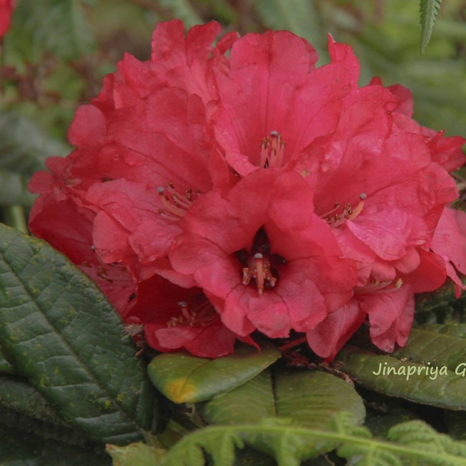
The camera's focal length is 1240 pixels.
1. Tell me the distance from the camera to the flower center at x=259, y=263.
33.1 cm.
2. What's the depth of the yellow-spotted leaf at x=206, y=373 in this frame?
32.1 cm.
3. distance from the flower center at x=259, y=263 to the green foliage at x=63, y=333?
5.7 cm.
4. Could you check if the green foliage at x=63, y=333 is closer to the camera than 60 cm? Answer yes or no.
Yes.
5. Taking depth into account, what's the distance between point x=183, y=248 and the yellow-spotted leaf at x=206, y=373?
3.3 cm.
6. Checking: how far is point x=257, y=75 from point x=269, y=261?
5.3 cm.
